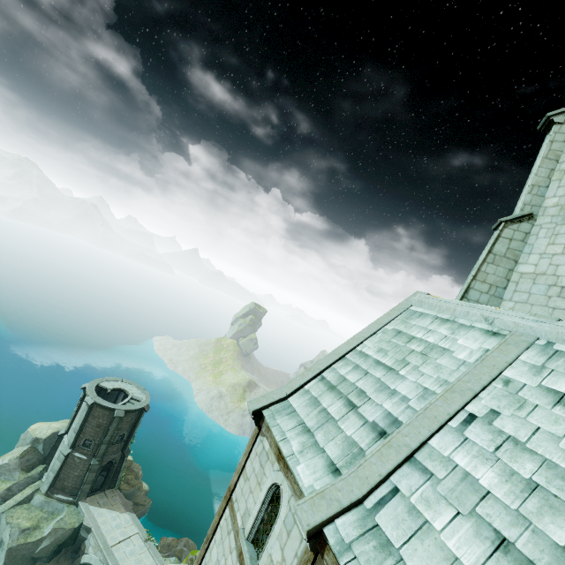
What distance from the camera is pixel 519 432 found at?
17.4 ft

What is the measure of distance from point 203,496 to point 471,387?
2405 inches

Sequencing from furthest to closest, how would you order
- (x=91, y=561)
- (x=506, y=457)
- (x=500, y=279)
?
1. (x=91, y=561)
2. (x=500, y=279)
3. (x=506, y=457)

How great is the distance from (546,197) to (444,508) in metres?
10.7

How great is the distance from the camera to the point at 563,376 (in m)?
5.79

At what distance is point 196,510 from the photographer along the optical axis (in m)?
49.7

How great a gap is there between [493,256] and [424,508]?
878 cm

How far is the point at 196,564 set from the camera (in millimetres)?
9094

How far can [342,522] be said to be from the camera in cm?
520

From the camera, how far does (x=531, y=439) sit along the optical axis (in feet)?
16.7

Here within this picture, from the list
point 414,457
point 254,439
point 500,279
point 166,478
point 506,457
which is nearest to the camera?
point 506,457

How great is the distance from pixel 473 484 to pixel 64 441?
39.3 m

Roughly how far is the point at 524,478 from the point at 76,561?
4014 cm

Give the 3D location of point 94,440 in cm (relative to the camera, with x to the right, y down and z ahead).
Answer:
(-1983, 1658, 2972)

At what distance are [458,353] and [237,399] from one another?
71.0m

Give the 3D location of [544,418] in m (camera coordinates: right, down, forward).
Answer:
(4.90, 2.55, 5.29)

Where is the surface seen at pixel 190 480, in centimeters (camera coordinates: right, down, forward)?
(-1727, 3710, 5288)

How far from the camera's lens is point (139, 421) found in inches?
1278

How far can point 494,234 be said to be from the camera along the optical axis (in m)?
10.7

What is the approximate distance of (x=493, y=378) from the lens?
6426 mm

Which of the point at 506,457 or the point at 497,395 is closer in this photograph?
the point at 506,457

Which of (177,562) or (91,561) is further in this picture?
(177,562)

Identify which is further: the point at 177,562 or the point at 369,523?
the point at 177,562
